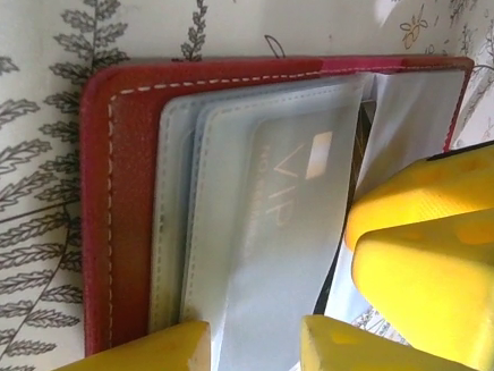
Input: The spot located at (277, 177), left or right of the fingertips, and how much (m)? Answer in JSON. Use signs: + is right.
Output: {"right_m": 0.005}
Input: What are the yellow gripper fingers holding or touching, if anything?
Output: Apparently the open card holder
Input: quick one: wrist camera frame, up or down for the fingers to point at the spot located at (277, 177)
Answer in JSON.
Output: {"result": "up"}
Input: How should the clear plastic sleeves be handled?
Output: Gently, so they don't crease or tear
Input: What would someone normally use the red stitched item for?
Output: Holding and carrying cards
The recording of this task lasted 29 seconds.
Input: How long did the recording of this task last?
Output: The recording lasted 29 seconds.
